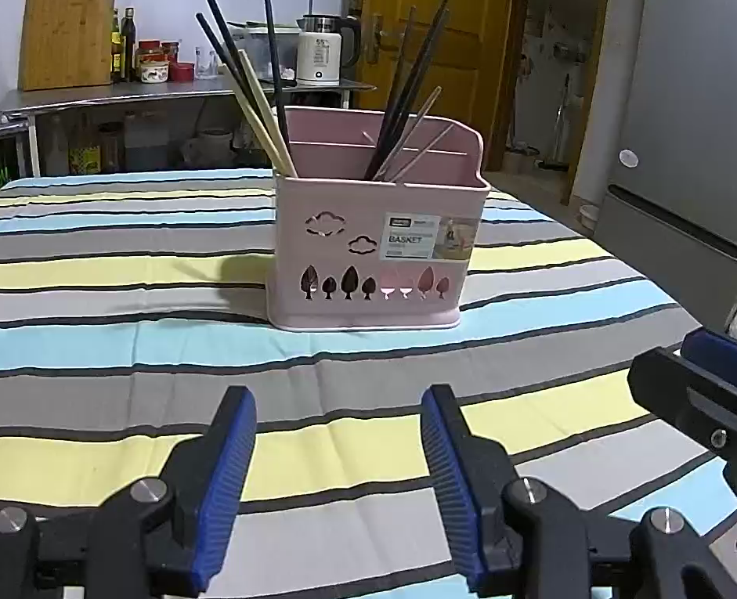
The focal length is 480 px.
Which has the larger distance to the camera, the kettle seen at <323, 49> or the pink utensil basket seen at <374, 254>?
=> the kettle
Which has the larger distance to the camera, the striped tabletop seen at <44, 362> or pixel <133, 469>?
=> the striped tabletop seen at <44, 362>
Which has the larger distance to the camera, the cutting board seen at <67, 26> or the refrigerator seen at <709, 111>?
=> the cutting board
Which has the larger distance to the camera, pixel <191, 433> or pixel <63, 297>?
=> pixel <63, 297>
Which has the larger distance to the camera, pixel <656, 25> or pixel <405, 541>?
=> pixel <656, 25>
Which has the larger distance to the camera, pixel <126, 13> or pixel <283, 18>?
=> pixel <283, 18>
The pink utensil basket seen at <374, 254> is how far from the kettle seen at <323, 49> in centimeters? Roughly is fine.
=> roughly 130 centimetres
